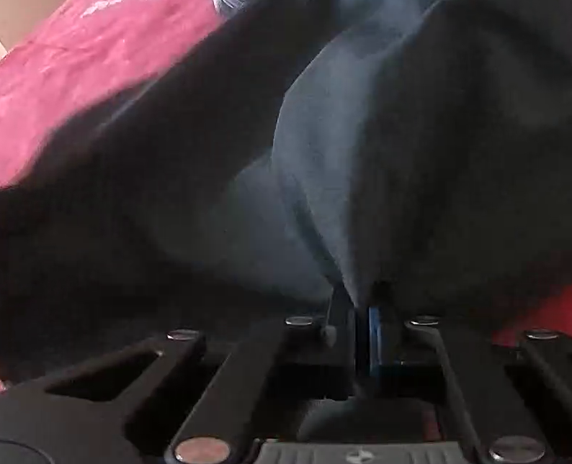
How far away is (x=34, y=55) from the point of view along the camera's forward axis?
529 mm

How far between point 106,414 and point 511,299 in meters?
0.140

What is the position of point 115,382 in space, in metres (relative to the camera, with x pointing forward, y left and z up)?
(0.084, 0.028, -0.025)

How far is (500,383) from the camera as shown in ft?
0.239

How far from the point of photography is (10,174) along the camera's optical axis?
40.6 cm

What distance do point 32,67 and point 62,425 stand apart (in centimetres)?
54.3

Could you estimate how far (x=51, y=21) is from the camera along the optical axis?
57.5cm

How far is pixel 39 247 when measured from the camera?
7.78 inches

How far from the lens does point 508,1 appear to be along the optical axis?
0.164 metres

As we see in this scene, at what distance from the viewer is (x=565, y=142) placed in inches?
6.26

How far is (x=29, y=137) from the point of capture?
0.430 m

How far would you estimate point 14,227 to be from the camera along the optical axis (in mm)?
197

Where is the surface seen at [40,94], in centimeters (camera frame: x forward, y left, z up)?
(46.7, 23.9, 12.3)

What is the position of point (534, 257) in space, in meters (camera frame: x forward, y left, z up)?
(0.162, -0.080, -0.010)
